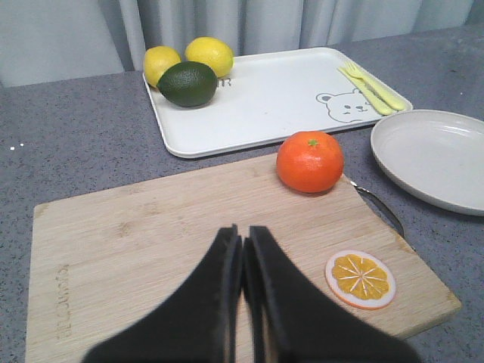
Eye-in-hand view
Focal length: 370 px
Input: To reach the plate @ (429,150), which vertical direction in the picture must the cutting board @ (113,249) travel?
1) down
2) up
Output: 2
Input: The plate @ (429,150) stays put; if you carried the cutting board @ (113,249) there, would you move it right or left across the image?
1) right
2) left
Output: 1
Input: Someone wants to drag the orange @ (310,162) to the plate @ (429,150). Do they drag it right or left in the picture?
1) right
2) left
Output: 1
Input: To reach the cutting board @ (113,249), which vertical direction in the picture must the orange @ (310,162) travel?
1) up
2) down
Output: 2
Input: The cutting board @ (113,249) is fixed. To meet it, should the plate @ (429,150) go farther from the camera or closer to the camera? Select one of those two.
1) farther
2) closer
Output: 2
